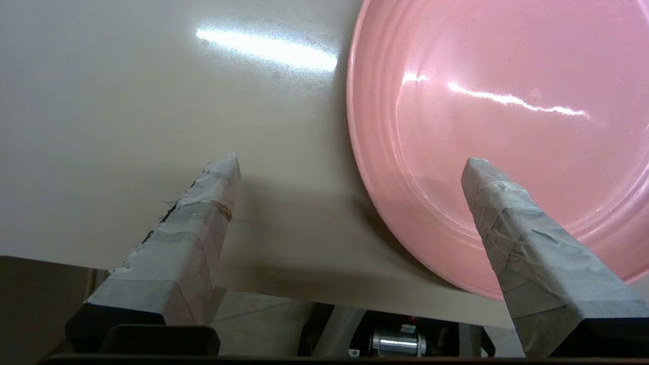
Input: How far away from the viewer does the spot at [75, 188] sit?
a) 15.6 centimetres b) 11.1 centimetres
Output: a
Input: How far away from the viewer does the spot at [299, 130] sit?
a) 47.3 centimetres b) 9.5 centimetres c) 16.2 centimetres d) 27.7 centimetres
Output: c
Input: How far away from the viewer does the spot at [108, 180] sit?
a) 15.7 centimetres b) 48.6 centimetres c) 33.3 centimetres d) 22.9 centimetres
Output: a
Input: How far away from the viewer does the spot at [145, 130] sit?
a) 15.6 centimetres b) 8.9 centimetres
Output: a
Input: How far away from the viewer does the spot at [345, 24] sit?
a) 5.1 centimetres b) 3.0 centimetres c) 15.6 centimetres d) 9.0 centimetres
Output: c
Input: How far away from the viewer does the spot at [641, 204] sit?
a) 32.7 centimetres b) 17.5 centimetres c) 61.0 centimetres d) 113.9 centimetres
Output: b
